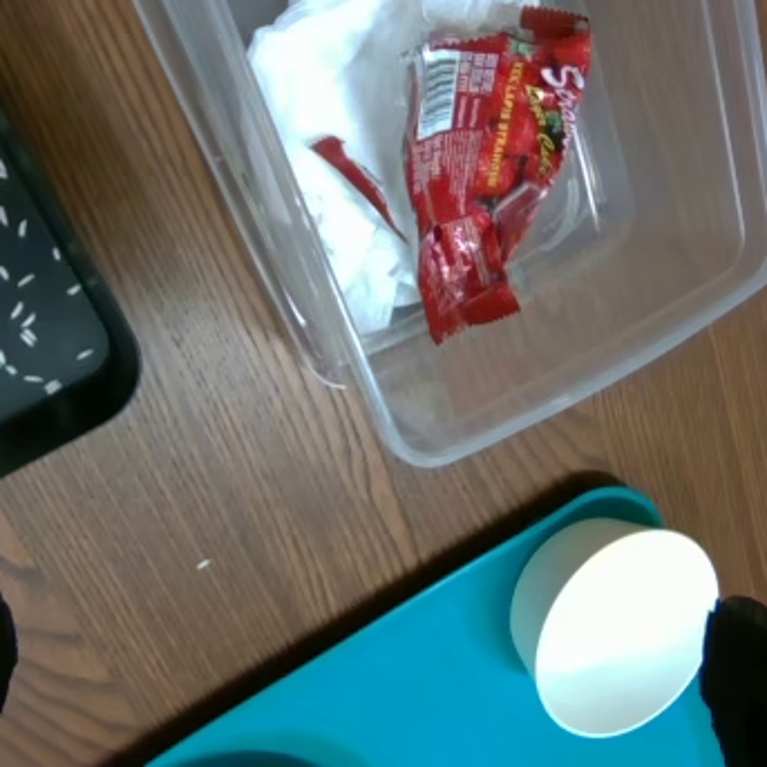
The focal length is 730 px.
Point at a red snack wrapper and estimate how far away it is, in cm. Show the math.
Pixel: (481, 164)
Opposite edges: (480, 322), (504, 32)
Span in pixels = √((504 − 480)² + (322 − 32)²) = 291 px
Physical span ≈ 11.2 cm
Depth = focal length × physical span / span in pixels = 730 × 11.2 / 291 = 28.1 cm
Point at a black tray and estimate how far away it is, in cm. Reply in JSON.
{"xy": [68, 376], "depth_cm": 29.9}
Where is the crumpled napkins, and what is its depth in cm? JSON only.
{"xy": [358, 74], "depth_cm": 28.1}
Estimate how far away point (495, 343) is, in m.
0.33
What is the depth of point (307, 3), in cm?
25.9
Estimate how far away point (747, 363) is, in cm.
44.0
